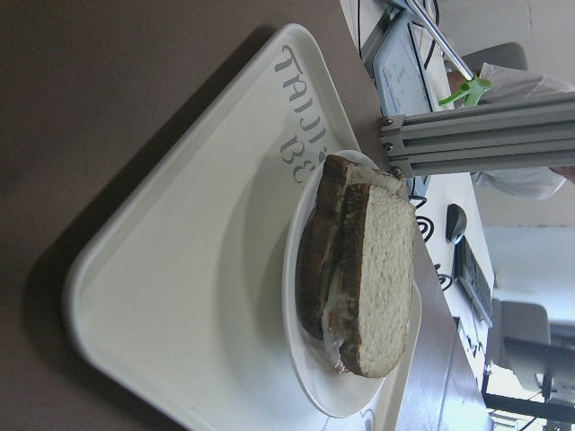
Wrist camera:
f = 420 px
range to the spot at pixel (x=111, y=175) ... 19 cm.
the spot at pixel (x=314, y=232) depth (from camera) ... 29 cm.
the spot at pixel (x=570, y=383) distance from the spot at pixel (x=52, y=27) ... 125 cm.
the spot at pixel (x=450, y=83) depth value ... 111 cm.
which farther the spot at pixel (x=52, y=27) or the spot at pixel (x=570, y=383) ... The spot at pixel (x=570, y=383).
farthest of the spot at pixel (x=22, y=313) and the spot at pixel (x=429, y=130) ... The spot at pixel (x=429, y=130).
